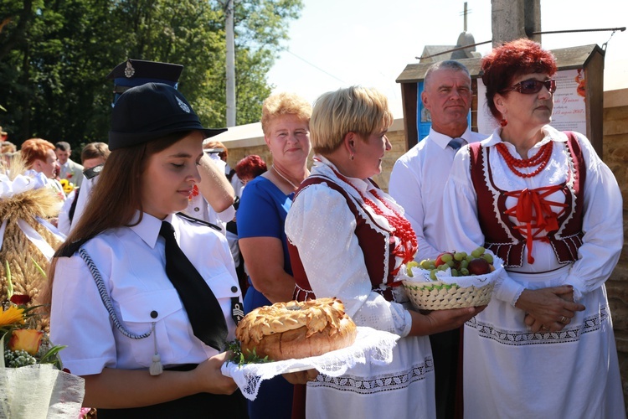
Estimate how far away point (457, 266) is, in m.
2.564
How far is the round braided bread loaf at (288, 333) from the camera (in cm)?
186.6
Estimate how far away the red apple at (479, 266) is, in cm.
263.5
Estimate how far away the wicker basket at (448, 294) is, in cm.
252.7
